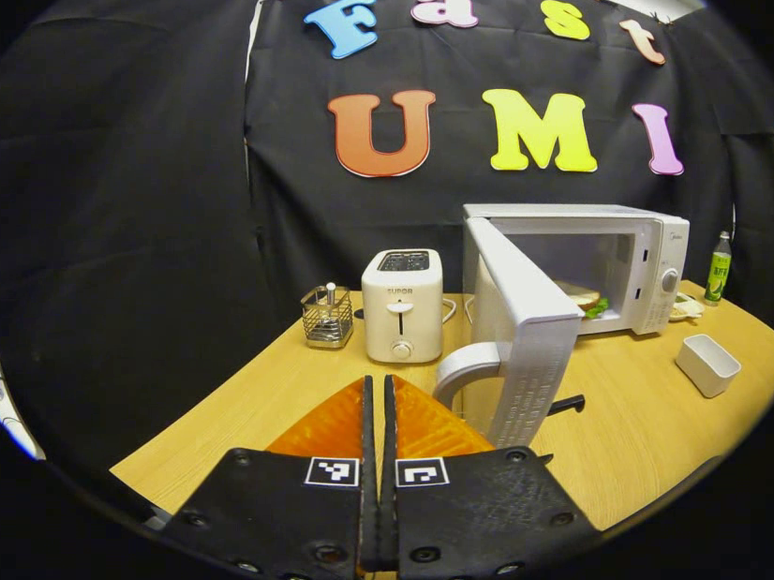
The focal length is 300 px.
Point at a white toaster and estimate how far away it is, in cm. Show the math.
Pixel: (401, 277)
Edges: (363, 306), (441, 306)
Size in pixels = 441 - 363 = 78 px
True size ~ 11.4 cm
Distance = focal length * true size / size in pixels = 300 * 11.4 / 78 = 43.8 cm
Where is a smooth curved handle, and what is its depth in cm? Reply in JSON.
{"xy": [471, 364], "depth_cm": 13.5}
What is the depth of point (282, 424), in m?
0.286
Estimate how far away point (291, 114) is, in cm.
75.5
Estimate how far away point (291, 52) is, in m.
0.710
